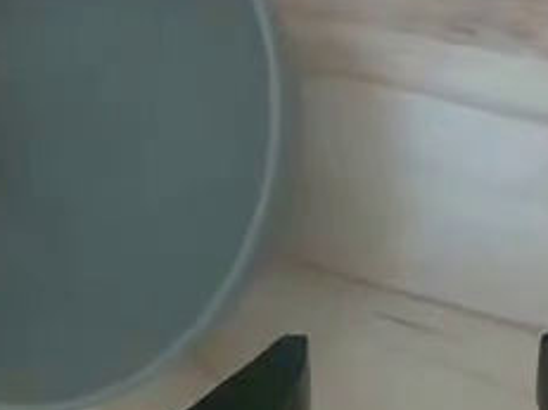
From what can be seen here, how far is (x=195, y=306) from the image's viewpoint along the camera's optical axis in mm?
211

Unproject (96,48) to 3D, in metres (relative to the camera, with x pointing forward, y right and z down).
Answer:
(0.240, -0.053, -0.047)

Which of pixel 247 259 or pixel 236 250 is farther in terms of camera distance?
pixel 236 250

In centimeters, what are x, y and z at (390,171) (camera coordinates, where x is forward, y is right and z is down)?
(24.1, 3.7, -1.0)

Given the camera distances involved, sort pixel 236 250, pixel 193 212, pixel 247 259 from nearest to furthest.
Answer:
pixel 247 259 < pixel 236 250 < pixel 193 212

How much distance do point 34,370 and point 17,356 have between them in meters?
0.011

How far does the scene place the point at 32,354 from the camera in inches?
8.99

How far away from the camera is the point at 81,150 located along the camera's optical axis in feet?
0.828

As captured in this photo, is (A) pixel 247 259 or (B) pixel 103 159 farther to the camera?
(B) pixel 103 159

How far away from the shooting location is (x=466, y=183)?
0.761 ft

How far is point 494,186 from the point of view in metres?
0.229

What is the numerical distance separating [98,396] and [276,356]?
4.31 inches

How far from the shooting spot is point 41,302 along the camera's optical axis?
0.245 metres

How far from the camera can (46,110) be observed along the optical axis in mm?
252

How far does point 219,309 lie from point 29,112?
4.36 inches

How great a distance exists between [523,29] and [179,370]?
0.160 m

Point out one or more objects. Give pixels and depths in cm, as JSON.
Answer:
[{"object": "grey bowl", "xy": [29, 107], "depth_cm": 25.2}]

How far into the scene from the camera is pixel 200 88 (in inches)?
8.88
